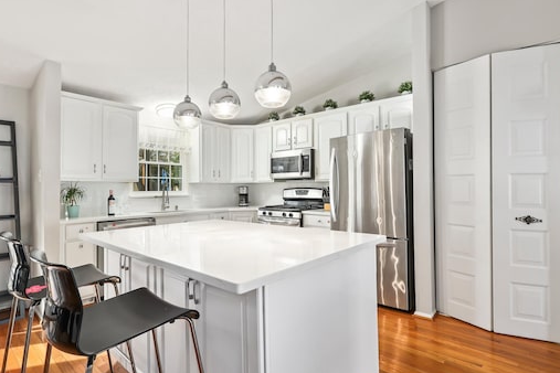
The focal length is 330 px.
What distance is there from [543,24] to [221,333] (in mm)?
3259

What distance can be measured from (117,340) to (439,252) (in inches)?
115

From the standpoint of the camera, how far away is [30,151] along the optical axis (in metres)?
3.45

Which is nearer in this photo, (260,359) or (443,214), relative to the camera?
(260,359)

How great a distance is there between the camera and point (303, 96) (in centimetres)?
502

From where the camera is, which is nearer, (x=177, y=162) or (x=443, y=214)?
(x=443, y=214)

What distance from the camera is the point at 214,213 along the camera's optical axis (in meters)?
4.74

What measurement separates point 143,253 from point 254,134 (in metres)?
3.94

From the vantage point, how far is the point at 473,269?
9.69ft

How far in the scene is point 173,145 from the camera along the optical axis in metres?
4.88

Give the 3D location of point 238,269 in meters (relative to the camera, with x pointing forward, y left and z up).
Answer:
(1.27, 0.16, -0.32)

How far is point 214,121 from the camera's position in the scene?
5.11 m

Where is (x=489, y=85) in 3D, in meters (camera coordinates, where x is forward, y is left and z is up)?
(2.80, -1.77, 0.86)

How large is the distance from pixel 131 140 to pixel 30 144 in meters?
1.03

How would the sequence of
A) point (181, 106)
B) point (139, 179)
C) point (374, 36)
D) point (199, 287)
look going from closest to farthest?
point (199, 287) < point (181, 106) < point (374, 36) < point (139, 179)

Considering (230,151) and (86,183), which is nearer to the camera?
(86,183)

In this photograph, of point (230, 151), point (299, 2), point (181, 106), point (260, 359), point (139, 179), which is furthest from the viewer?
point (230, 151)

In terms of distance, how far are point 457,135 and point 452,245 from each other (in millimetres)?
1018

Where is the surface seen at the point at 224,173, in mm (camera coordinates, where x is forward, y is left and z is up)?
(5198, 894, 208)

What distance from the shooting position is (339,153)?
3.77 meters

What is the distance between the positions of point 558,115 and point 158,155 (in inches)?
177

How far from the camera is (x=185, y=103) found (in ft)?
7.61

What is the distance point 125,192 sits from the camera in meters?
4.25
